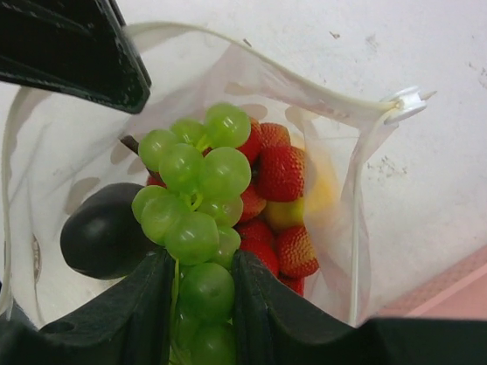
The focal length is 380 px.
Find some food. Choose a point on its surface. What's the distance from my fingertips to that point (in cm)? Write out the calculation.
Where the fingertips would meet: at (202, 255), depth: about 14.9 cm
Food: at (295, 252), depth: about 25.5 cm
Ahead = object depth - fingertip depth = 25.5 - 14.9 = 10.6 cm
Right of the fingertips: about 6.1 cm
Down from the fingertips: about 1.1 cm
Straight-line distance = sqrt(ahead^2 + right^2 + down^2) = sqrt(10.6^2 + 6.1^2 + 1.1^2) = 12.3 cm
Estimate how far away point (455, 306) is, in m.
0.340
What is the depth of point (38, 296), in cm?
35.8
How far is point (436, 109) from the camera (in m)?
0.377
